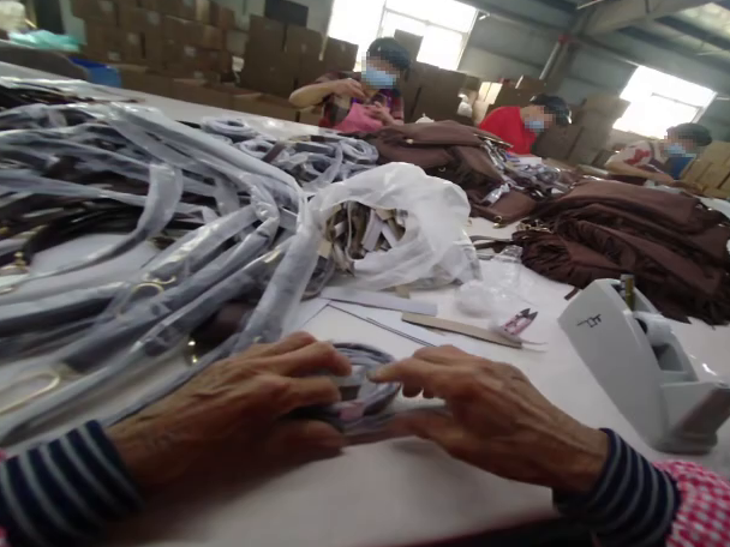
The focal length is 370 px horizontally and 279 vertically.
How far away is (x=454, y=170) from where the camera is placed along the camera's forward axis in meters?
0.929

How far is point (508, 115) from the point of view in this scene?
1700 millimetres

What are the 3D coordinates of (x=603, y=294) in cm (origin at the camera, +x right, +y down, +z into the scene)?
(29.3, 3.6, 42.6)

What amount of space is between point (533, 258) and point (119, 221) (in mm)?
599

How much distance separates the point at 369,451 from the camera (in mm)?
301

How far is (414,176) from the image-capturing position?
1.617 ft

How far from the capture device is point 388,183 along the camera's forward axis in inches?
19.59

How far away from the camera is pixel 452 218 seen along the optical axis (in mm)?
472

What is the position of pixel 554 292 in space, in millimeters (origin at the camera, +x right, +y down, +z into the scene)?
(295, 40, 554)

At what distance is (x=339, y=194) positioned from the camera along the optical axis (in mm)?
476

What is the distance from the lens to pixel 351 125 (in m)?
1.530

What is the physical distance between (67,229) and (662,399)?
67.7 centimetres

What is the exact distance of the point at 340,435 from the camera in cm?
29.6

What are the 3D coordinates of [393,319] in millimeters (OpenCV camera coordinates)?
(36, 66, 443)

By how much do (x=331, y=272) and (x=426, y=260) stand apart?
0.389 ft
